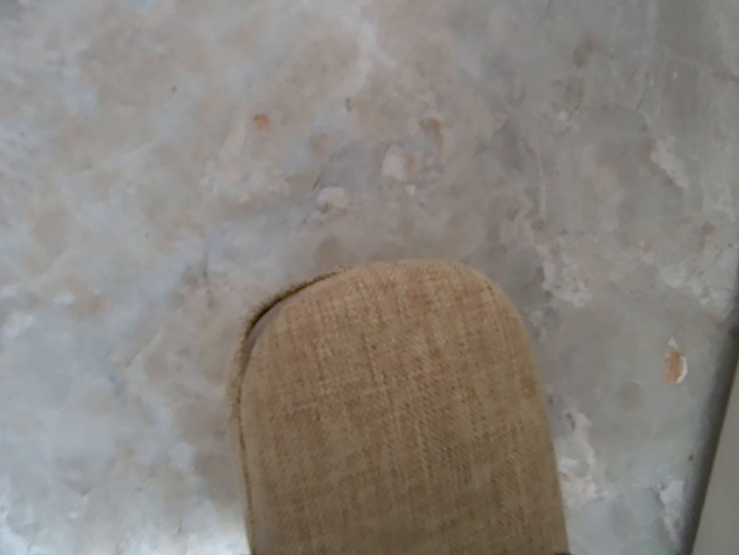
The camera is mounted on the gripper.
Operator: Is the spot at pixel (x=496, y=477) nearer to the camera than the spot at pixel (x=151, y=368), or the other way round? Tell me briefly.
Robot: The nearer one is the spot at pixel (x=496, y=477).
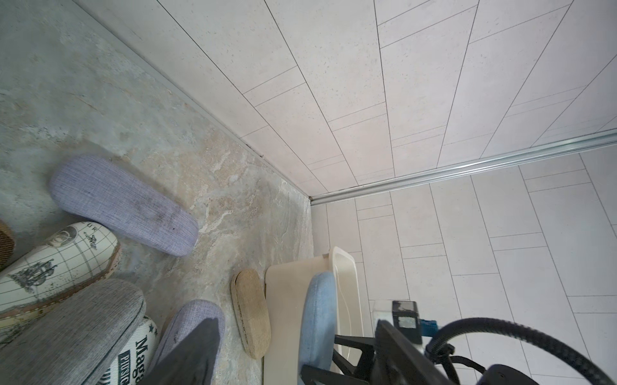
Operator: Is the tan case at (x=250, y=316) nearer to the camera than the spot at pixel (x=492, y=260), or the other way round? Tell me briefly.
Robot: The nearer one is the tan case at (x=250, y=316).
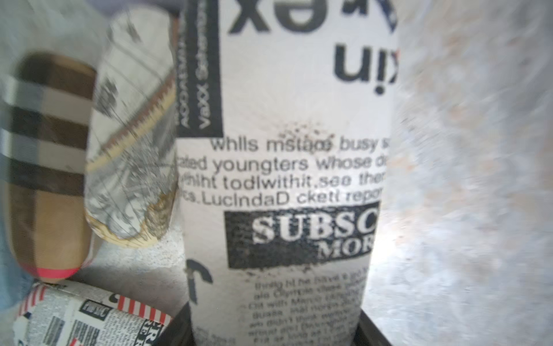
Operator: Is the map-print case at (x=132, y=150) nearer to the camera than the spot at pixel (x=404, y=158), or the other way round? Tell me briefly.
Robot: The nearer one is the map-print case at (x=132, y=150).
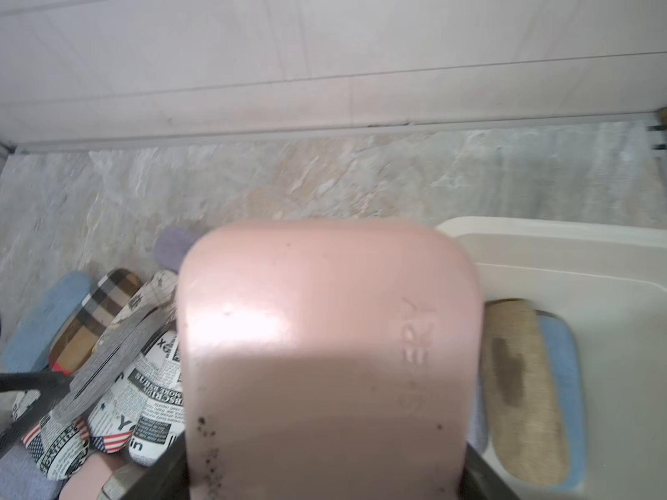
Operator: Is the spot at pixel (x=120, y=360) nearer to the camera than the spot at pixel (x=302, y=91), or the other way round? Tell me briefly.
Robot: The nearer one is the spot at pixel (x=120, y=360).
